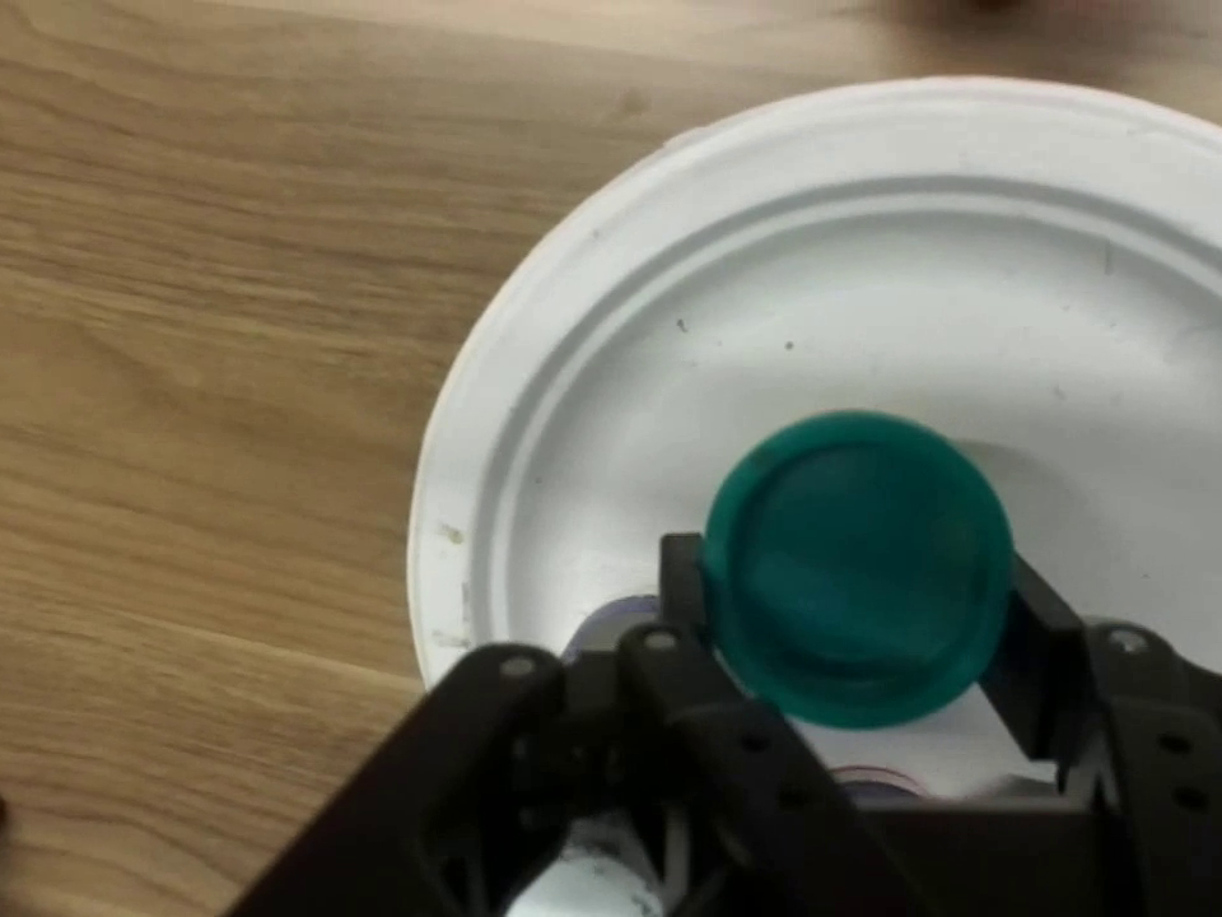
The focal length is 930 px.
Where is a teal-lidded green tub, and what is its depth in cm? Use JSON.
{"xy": [858, 575], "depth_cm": 15.2}
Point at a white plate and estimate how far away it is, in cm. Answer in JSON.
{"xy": [1071, 331], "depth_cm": 17.9}
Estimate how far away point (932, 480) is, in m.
0.148
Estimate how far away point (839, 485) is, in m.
0.150
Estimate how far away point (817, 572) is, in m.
0.153
